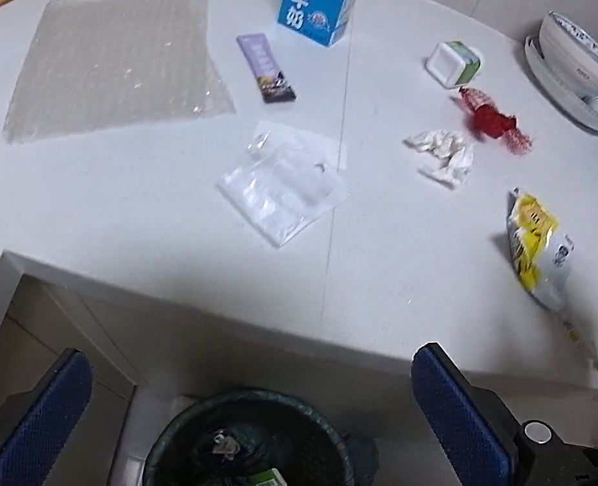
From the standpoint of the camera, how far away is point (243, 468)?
66.5 cm

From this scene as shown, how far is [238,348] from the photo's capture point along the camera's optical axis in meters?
0.348

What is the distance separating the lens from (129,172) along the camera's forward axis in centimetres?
25.2

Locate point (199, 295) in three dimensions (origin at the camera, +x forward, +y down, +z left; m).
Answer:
(0.225, 0.030, 0.057)

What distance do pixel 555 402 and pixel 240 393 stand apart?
1.289ft

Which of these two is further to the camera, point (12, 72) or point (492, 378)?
point (12, 72)

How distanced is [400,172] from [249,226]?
13.4 cm

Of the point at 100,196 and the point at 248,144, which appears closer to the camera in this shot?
the point at 100,196

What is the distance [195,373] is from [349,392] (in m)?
0.211

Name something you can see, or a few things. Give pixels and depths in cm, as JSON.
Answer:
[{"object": "dark liner", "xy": [317, 440], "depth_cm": 53.4}]

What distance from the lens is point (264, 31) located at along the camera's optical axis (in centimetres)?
36.8

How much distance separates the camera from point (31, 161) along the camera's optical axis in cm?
23.8

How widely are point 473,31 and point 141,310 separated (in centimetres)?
58.4

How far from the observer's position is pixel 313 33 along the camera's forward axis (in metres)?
0.371

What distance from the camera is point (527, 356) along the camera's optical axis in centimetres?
25.8

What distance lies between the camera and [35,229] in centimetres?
21.6

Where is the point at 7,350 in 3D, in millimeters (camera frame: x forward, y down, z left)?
(258, 91, 239)

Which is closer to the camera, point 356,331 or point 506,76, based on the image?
point 356,331
